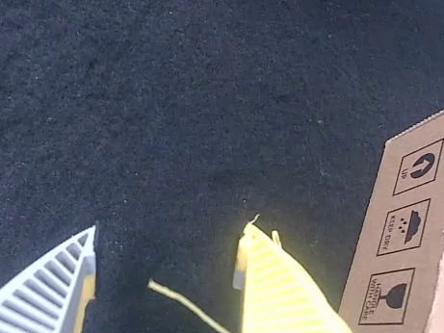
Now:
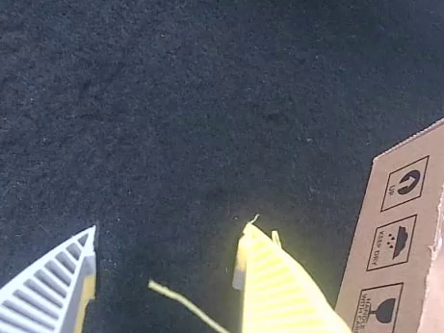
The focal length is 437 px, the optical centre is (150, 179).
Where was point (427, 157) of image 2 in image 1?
[442, 140]
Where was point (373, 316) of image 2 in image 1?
[383, 301]
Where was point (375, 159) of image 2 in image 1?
[387, 142]
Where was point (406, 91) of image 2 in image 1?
[421, 73]
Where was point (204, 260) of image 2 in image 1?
[211, 243]
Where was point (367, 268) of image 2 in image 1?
[377, 253]
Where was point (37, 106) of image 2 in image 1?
[42, 84]
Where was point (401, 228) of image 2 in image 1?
[413, 212]
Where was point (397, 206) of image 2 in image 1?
[410, 190]
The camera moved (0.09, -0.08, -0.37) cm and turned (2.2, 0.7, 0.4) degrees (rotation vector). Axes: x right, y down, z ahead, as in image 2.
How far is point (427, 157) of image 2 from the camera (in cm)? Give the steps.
Same point in image 1: (442, 140)
Lens distortion: small
Corrected for the turn = (442, 140) rotated by (-2.2, -0.7, -0.4) degrees = (433, 155)
Disparity in x = 433 - 427 = 6 px, too small to triangulate
Depth by eye ~ 19.6 cm
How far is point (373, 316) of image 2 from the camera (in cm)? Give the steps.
Same point in image 1: (383, 301)
Lens distortion: small
Corrected for the turn = (383, 301) rotated by (-2.2, -0.7, -0.4) degrees = (380, 317)
Disparity in x = 380 - 373 = 7 px, too small to triangulate
Depth by eye ~ 17.2 cm
